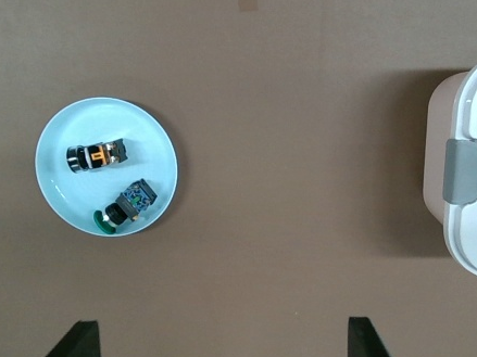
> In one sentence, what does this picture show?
Seen from above, two small toy-like objects sit on a light blue plate on a brown surface, with part of a pale pink container with a white lid at the right edge and two dark gripper tips at the bottom.
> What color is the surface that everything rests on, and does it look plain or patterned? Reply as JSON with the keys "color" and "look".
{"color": "brown", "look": "plain"}
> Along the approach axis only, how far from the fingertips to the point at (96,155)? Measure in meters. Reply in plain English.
Counting only the direction the gripper points, the point at (96,155) is ahead of the jaw tips by 0.365 meters.
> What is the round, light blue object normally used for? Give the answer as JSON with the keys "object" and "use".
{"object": "plate", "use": "holding or serving food"}
